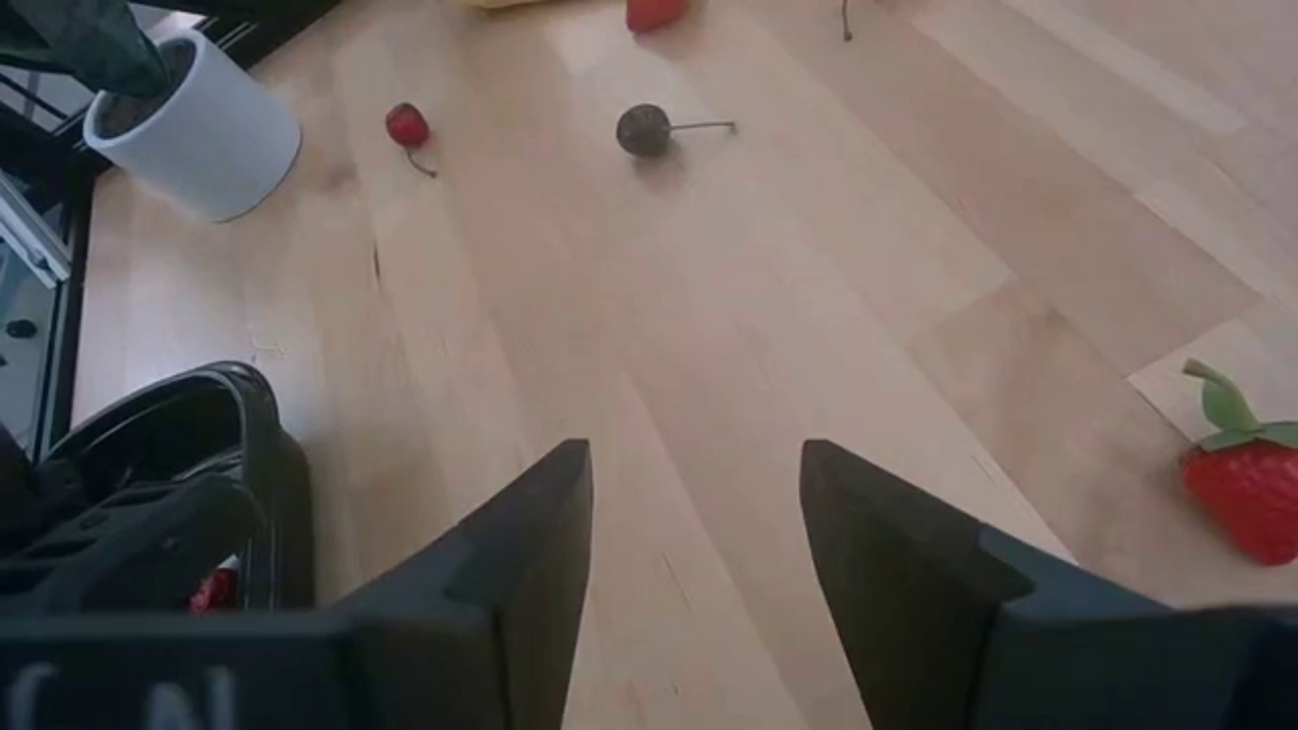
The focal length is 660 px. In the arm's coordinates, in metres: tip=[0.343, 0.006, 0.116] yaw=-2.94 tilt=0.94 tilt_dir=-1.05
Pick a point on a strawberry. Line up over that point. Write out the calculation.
Strawberry: pixel (1248, 481)
Going straight down, the gripper lands at: (832, 602)
Error right in the picture ≈ 0.110 m
Error up in the picture ≈ 0.019 m
Picture right, in the arm's axes = (cos(yaw), sin(yaw)) = (cos(-2.94), sin(-2.94)) = (-0.980, -0.200)
Picture up, in the arm's axes = (-sin(yaw), cos(yaw)) = (0.200, -0.980)
Move = error right × picture right + error up × picture up = 0.110 × (-0.980, -0.200) + 0.019 × (0.200, -0.980) = (-0.104, -0.041) m
New position = tip + move = (0.343, 0.006) + (-0.104, -0.041) = (0.239, -0.035) m
Length of the move = √((-0.104)² + (-0.041)²) = 0.112 m
Lined up to begin with (within 0.02 m)? 0.112 ≥ 0.02, so no
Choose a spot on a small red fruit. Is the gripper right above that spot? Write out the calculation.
Small red fruit: pixel (408, 124)
Going straight down, the gripper lands at: (832, 602)
Error right in the picture ≈ -0.202 m
Error up in the picture ≈ 0.273 m
Picture right, in the arm's axes = (cos(yaw), sin(yaw)) = (cos(-2.94), sin(-2.94)) = (-0.980, -0.200)
Picture up, in the arm's axes = (-sin(yaw), cos(yaw)) = (0.200, -0.980)
Move = error right × picture right + error up × picture up = -0.202 × (-0.980, -0.200) + 0.273 × (0.200, -0.980) = (0.253, -0.227) m
New position = tip + move = (0.343, 0.006) + (0.253, -0.227) = (0.596, -0.221) m
Length of the move = √(0.253² + (-0.227)²) = 0.340 m
Lined up (within 0.02 m)? 0.340 ≥ 0.02, so no
